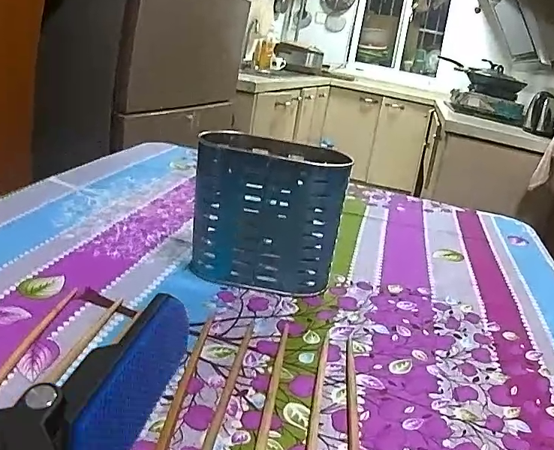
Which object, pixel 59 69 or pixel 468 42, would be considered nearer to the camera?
pixel 59 69

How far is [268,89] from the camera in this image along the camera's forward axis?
206.6 centimetres

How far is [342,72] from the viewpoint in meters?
3.530

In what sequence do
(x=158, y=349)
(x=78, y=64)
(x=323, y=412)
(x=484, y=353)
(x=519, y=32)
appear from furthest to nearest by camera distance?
(x=519, y=32) → (x=78, y=64) → (x=484, y=353) → (x=323, y=412) → (x=158, y=349)

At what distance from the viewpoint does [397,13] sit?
3.458 meters

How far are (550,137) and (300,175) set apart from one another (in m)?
1.887

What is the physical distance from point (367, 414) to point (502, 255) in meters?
0.424

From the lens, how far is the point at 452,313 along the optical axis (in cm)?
46.1

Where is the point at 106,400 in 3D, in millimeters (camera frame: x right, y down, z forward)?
(-35, 35, 84)

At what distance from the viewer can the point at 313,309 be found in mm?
454

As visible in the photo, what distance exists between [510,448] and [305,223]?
0.889ft

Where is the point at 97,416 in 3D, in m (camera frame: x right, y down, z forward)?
(-0.037, 0.038, 0.080)

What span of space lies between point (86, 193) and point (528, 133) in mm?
1860

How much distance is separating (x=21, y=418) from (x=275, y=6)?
139.15 inches

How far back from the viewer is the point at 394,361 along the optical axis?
0.385 m

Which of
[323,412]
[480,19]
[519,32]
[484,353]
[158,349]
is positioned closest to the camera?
[158,349]

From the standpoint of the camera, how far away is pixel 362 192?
83.1cm

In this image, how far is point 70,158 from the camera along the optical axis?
1150 mm

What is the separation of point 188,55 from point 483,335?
1.069 m

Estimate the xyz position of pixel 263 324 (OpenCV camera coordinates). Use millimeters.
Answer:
(-14, 92, 421)

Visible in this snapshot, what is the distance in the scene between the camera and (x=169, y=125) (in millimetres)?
1232

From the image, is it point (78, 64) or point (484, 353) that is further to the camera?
point (78, 64)

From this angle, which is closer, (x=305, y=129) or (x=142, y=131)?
(x=142, y=131)
